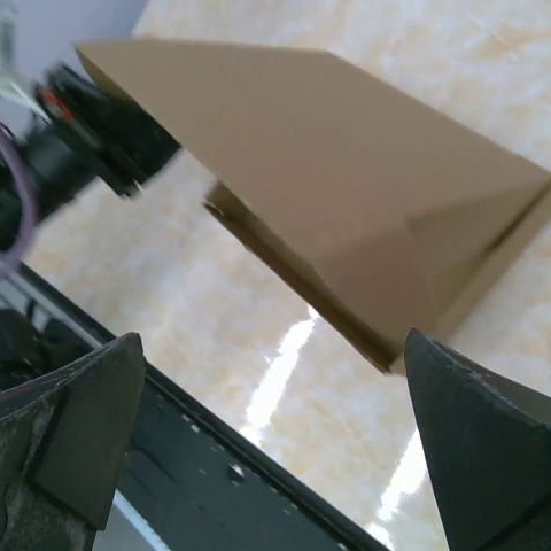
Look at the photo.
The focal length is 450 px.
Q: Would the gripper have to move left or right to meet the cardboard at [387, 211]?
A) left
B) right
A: B
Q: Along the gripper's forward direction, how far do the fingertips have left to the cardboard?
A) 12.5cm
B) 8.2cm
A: B
